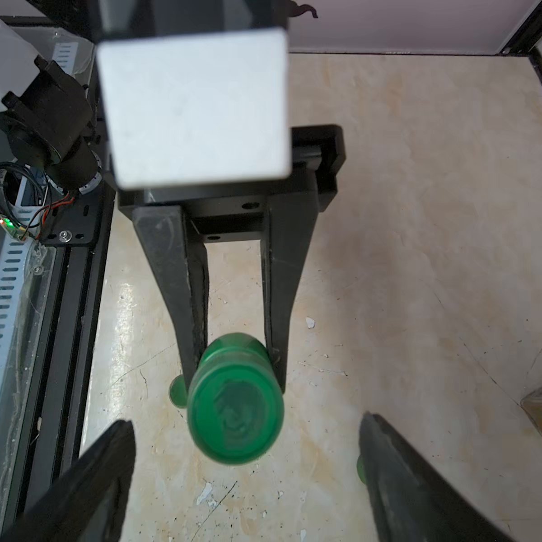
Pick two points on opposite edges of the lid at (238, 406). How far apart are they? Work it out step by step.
True size: about 3.2 cm
Opposite edges: (187, 406), (283, 406)
Apparent size = 283 - 187 = 96 px
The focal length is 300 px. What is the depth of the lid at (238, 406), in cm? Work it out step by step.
Depth = focal length * true size / apparent size = 300 * 3.2 / 96 = 10.0 cm
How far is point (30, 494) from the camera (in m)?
0.31
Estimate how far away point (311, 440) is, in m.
0.33
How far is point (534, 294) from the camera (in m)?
0.40
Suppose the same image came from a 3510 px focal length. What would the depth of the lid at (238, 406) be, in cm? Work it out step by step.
Depth = focal length * true size / apparent size = 3510 * 3.2 / 96 = 117.0 cm
